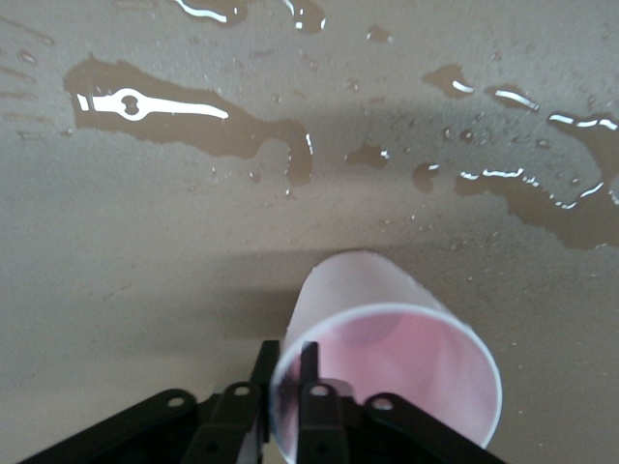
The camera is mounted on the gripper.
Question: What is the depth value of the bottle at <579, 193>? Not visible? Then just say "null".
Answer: null

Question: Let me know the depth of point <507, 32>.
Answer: Point <507, 32> has a depth from the camera of 6.6 inches.

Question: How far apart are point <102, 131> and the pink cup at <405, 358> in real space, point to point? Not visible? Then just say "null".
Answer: Point <102, 131> and the pink cup at <405, 358> are 7.2 inches apart.

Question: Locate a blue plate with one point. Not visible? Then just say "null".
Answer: null

